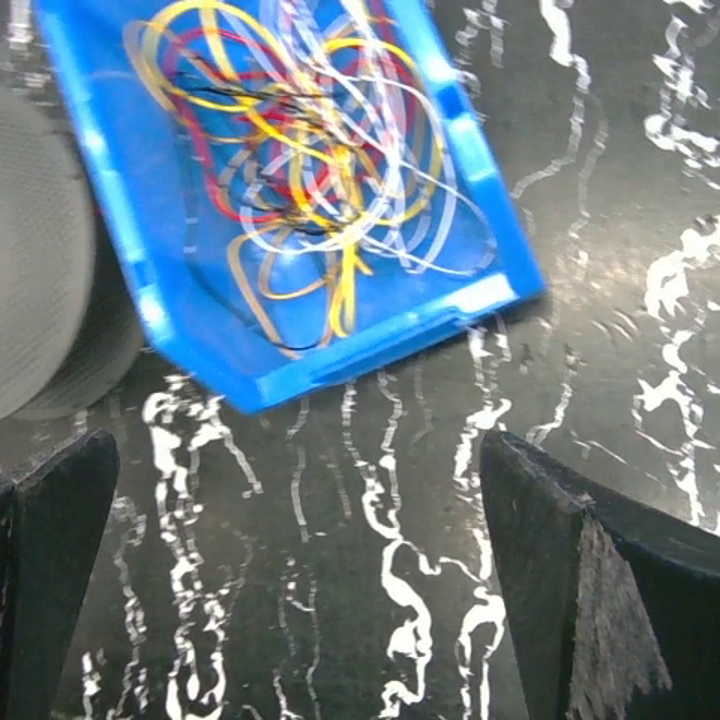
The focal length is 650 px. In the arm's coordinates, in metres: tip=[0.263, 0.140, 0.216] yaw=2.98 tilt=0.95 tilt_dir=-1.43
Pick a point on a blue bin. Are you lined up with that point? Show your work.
Blue bin: at (77, 30)
Going straight down, the gripper lands at: (455, 405)
Error right in the image ≈ -0.151 m
Error up in the image ≈ 0.173 m
Image right, in the arm's axes = (cos(yaw), sin(yaw)) = (cos(2.98), sin(2.98)) = (-0.987, 0.161)
Image up, in the arm's axes = (-sin(yaw), cos(yaw)) = (-0.161, -0.987)
Move = error right · image right + error up · image up = -0.151 · (-0.987, 0.161) + 0.173 · (-0.161, -0.987) = (0.121, -0.195) m
Target = tip + move = (0.263, 0.140) + (0.121, -0.195) = (0.384, -0.055) m
Distance to move = √(0.121² + (-0.195)²) = 0.229 m
Lined up (within 0.02 m)? 0.229 ≥ 0.02, so no
